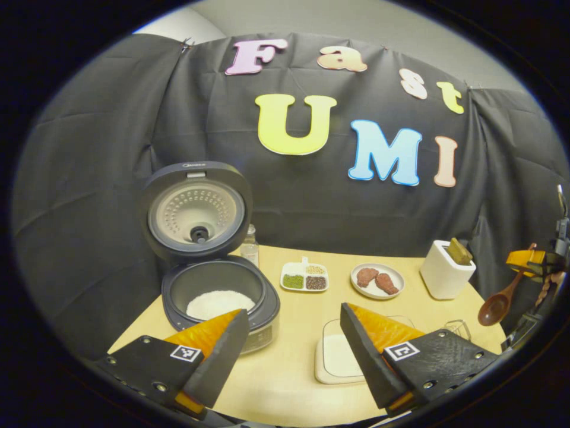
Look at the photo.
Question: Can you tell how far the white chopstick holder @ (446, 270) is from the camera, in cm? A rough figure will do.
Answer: Looks like 43 centimeters.

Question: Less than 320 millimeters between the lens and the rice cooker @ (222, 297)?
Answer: No

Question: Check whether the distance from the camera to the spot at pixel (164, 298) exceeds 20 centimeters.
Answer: Yes

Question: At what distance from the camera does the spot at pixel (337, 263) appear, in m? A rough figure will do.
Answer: I'd say 0.73 meters.

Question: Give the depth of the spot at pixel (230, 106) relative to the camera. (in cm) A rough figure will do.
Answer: That's 69 centimeters.

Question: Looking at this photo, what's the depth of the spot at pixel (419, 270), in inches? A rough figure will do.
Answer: Around 25 inches.

